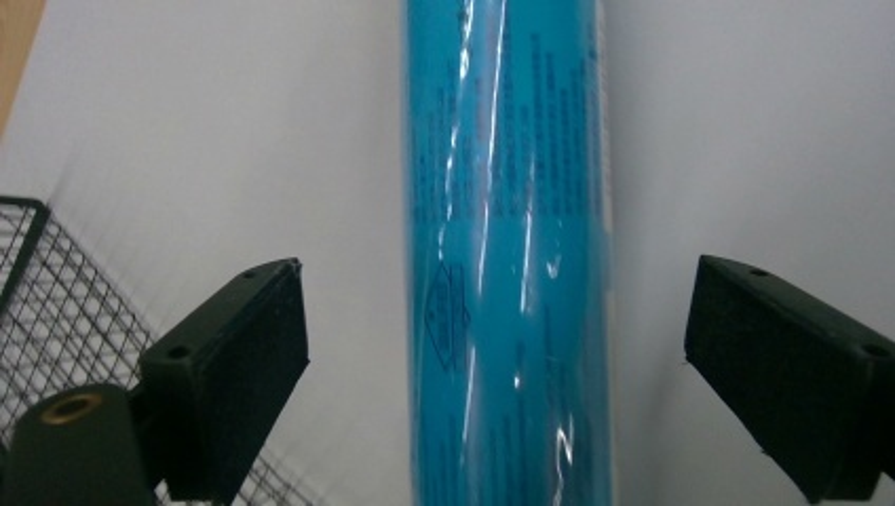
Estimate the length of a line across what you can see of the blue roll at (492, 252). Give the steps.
Physical span ≈ 5.1 cm
Endpoints: (409, 253), (609, 252)
Apparent span = √((609 − 409)² + (253 − 252)²) = 200 px
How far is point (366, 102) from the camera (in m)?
0.183
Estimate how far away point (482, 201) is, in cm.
10.7
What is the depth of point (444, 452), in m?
0.109
